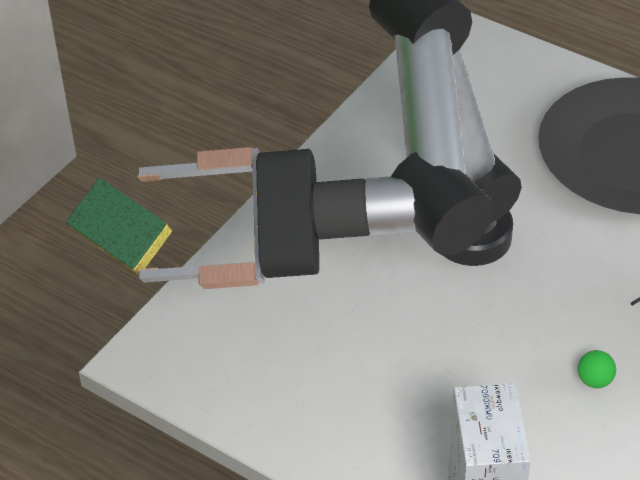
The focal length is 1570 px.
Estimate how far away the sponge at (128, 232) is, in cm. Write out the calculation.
True size ≈ 9.2 cm
Edge pixels: (82, 200), (156, 252)
Apparent size = √((156 − 82)² + (252 − 200)²) = 90 px
Depth = focal length × true size / apparent size = 1570 × 9.2 / 90 = 160.5 cm
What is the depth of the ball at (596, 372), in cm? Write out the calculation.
True size ≈ 4.1 cm
Edge pixels: (596, 350), (596, 387)
Apparent size = 387 − 350 = 37 px
Depth = focal length × true size / apparent size = 1570 × 4.1 / 37 = 174.0 cm
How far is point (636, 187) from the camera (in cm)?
197.3
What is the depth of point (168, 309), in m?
1.856
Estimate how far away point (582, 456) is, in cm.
169.8
